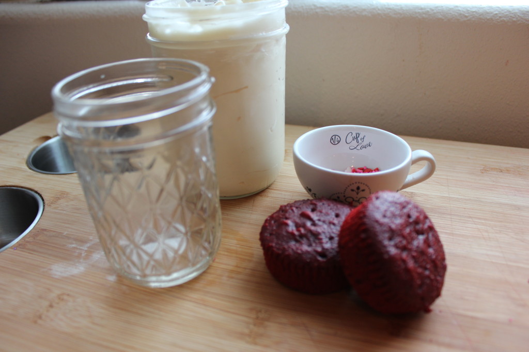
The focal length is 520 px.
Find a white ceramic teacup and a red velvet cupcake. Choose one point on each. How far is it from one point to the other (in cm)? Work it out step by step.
White ceramic teacup: pixel (356, 152), depth ≈ 32.0 cm
Red velvet cupcake: pixel (392, 254), depth ≈ 21.8 cm
Gap across the image ≈ 4.8 cm
Depth gap = 32.0 − 21.8 = 10.2 cm
Distance = √(gap across the image² + depth gap²) = √(4.8² + 10.2²) = 11.3 cm
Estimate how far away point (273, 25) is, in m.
0.273
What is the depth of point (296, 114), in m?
0.444
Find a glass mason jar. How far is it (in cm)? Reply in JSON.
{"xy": [145, 165], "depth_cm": 22.9}
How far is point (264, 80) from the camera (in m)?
0.281
